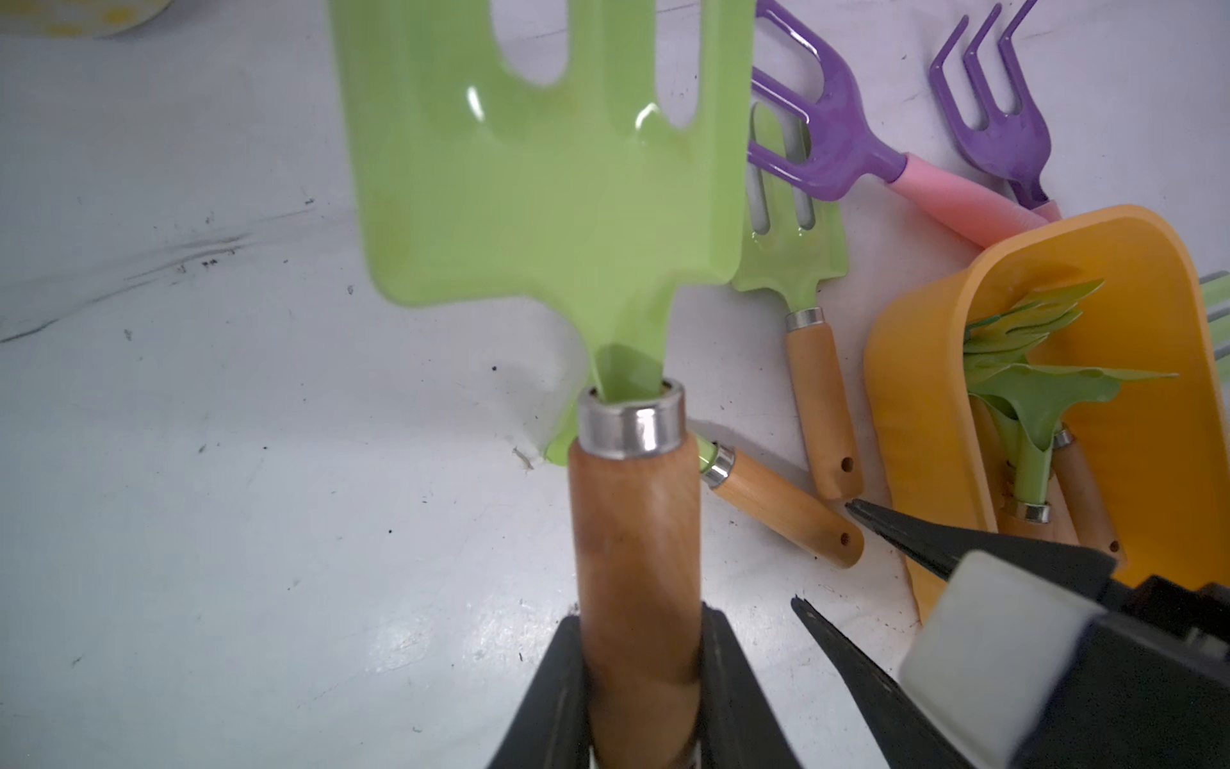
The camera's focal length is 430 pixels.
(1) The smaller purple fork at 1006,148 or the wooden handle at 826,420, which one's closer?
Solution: the wooden handle
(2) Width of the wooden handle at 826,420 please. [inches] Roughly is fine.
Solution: 1 inch
